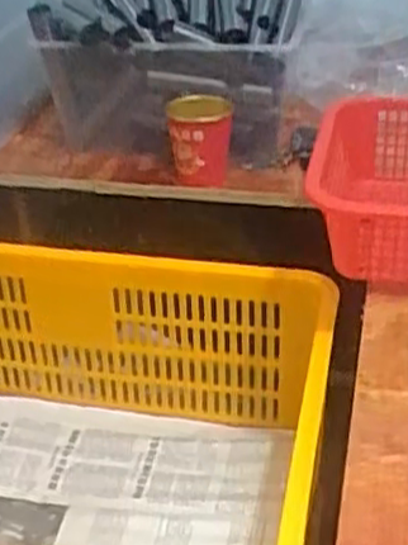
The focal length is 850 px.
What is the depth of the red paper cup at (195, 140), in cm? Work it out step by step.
Endpoints: (199, 94), (199, 186)
Actual span ≈ 10.0 cm
Apparent span = 186 − 94 = 92 px
Distance from the camera = focal length × actual span ÷ apparent span = 850 × 10.0 ÷ 92 = 92.4 cm
